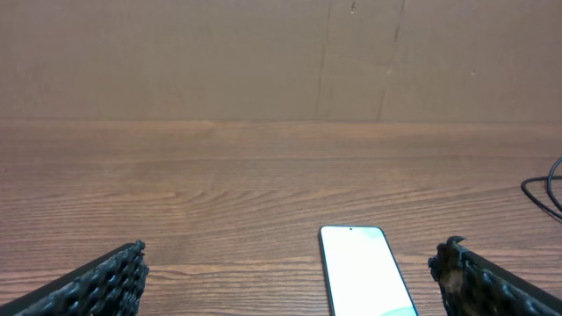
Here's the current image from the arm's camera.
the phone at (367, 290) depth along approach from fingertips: 11.7 centimeters
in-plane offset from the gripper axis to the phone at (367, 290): right 8.2 centimeters and down 16.1 centimeters
